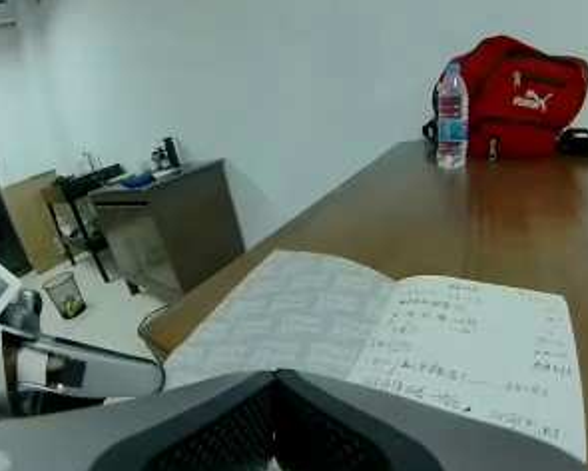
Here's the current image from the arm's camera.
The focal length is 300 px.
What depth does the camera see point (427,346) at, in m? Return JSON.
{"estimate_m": 0.199}
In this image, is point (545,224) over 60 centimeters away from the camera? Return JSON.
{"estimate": false}
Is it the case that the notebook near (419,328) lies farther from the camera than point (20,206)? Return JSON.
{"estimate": false}
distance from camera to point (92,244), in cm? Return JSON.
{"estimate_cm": 205.9}
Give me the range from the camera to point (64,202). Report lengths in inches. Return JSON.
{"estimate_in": 78.9}
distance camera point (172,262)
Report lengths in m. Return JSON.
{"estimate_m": 1.347}
